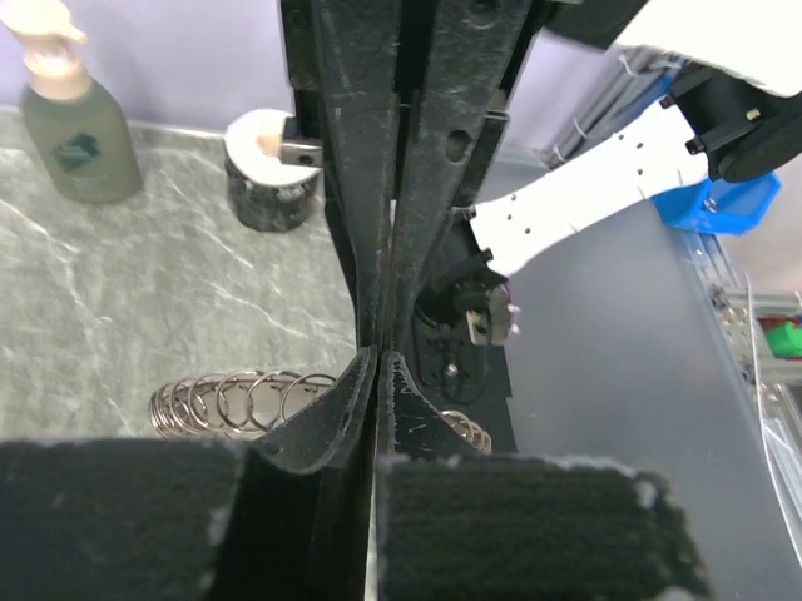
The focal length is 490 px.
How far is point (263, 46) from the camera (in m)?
0.579
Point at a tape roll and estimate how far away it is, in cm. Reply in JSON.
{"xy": [271, 193], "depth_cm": 51.6}
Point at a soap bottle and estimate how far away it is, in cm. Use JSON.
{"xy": [77, 125], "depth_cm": 44.7}
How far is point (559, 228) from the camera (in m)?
0.435
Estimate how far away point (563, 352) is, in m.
0.626
